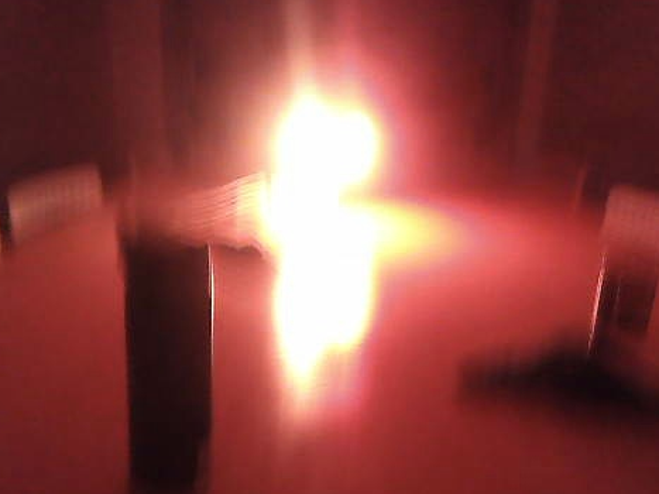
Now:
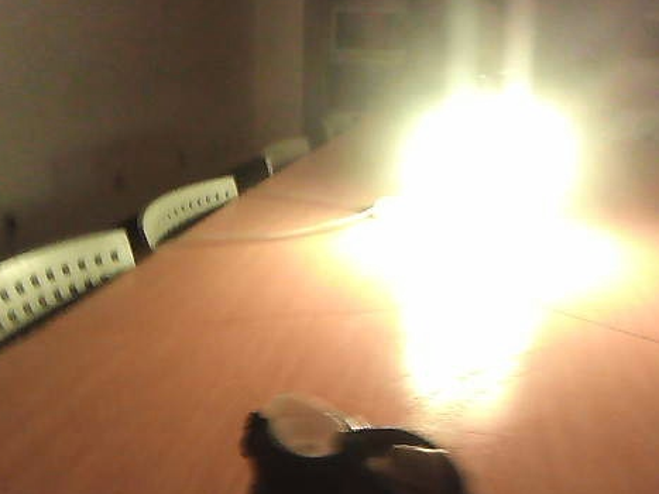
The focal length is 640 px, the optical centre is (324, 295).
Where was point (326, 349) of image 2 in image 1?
hidden
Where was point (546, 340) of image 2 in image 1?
[378, 271]
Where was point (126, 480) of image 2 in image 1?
[15, 368]
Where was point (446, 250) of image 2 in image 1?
[298, 222]
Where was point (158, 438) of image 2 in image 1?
[42, 343]
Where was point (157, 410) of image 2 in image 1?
[38, 328]
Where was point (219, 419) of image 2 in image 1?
[97, 330]
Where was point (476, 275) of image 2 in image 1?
[323, 237]
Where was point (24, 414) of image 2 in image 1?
out of view
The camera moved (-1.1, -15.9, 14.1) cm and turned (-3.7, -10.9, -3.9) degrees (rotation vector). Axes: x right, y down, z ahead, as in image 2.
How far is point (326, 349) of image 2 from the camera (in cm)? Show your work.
Match in image 1: hidden, so can't triangulate
Estimated depth ≈ 86.0 cm
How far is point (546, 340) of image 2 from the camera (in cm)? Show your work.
Match in image 1: (378, 271)
Lens distortion: small
Corrected for the turn = (378, 271) rotated by (3.7, 10.9, 3.9) degrees = (508, 236)
Disparity in y = 236 - 340 = -104 px
Pixels from centre = 236 - 295 = -59 px
Depth = (focal length * move down - pixels from centre * move ahead) / disparity = (640 * (-15.9) - (-59) * 14.1) / (-104) = (-10176 - (-831.9)) / (-104) = -9344.1 / (-104) = 89.8 cm
